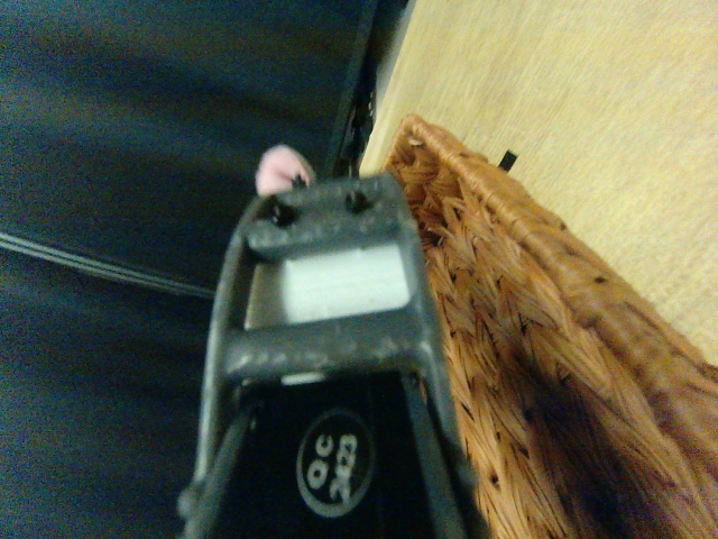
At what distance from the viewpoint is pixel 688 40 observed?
0.12 meters

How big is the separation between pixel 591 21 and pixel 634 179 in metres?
0.10

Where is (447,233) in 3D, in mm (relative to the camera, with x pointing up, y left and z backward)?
(8, -84, -242)

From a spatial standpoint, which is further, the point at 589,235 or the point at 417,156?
the point at 417,156

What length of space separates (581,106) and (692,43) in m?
0.05

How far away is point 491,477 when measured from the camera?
0.17m

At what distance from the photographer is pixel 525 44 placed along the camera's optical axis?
0.22 metres

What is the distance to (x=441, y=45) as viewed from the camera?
328 mm

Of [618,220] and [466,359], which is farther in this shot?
[466,359]

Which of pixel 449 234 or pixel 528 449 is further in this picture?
pixel 449 234

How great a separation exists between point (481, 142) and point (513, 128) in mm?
30

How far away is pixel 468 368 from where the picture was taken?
0.660 feet

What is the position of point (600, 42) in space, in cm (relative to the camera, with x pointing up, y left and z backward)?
(10.3, -13.7, -16.4)

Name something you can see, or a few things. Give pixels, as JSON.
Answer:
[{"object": "toy", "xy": [338, 282]}]

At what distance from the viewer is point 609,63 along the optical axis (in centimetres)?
15.8

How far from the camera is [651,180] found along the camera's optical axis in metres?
0.13

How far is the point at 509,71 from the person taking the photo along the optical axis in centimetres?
22.8

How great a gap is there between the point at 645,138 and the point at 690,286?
0.07 meters
